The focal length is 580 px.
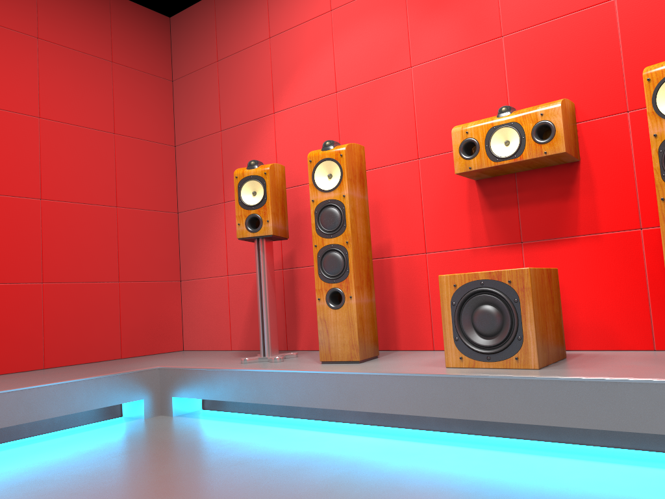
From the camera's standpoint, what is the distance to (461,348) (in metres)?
2.20

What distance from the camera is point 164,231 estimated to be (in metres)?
4.12

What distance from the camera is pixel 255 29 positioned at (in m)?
3.80

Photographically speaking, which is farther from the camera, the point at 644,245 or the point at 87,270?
the point at 87,270

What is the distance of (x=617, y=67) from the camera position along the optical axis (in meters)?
2.46

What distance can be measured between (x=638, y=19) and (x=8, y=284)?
342 centimetres

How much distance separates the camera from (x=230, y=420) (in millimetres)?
2750

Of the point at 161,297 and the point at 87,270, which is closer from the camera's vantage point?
the point at 87,270

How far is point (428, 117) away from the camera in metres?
3.00

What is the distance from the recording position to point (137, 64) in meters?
4.08

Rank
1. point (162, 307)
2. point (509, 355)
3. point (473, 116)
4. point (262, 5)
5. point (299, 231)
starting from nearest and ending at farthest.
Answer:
point (509, 355), point (473, 116), point (299, 231), point (262, 5), point (162, 307)

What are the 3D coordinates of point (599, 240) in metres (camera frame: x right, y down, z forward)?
(1.15, -0.04, 2.48)

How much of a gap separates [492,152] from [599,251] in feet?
2.05

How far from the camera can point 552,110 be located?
239cm

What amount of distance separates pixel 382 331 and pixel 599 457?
4.80 ft

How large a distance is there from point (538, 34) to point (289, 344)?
7.14 feet

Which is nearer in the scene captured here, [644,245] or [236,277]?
[644,245]

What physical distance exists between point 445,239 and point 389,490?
1.55 meters

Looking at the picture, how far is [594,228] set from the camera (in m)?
2.50

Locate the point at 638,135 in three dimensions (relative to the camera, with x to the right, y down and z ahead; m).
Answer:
(1.28, -0.48, 2.41)

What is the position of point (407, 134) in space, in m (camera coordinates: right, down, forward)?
(0.40, -0.62, 3.08)

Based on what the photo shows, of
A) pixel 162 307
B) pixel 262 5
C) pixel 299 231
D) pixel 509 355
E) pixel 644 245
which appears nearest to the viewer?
pixel 509 355

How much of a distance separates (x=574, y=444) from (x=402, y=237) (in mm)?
1407
